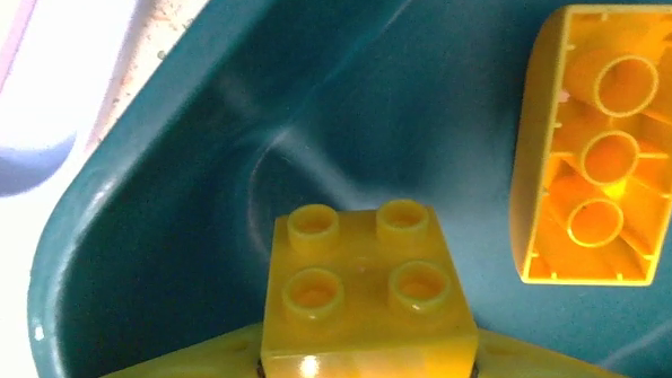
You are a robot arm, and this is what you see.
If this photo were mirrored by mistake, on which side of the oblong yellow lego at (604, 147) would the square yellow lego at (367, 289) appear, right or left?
Right.
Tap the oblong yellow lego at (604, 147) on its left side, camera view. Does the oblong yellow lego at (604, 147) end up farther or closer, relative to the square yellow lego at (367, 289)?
Farther.
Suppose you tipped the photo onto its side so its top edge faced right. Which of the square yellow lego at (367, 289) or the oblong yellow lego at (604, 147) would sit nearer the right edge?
The oblong yellow lego.
